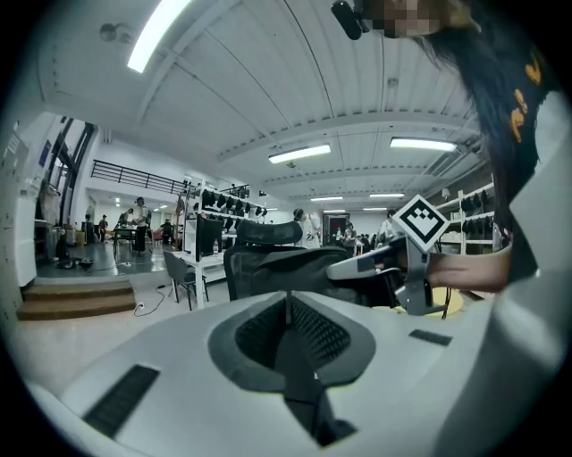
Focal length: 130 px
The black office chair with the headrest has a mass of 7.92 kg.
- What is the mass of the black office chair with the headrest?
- 7.92 kg
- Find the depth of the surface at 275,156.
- roughly 2.3 m
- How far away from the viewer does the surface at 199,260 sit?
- roughly 1.1 m
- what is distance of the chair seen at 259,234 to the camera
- roughly 0.7 m
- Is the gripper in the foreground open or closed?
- It appears to be closed.
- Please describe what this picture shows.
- The picture shows a fisheye view from a gripper device in a large indoor workspace with office chairs, shelving, ceiling lights and several people, including a long-haired person close by on the right.
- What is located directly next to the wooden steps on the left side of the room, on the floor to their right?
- A dark cable lies on the floor next to the wooden steps.
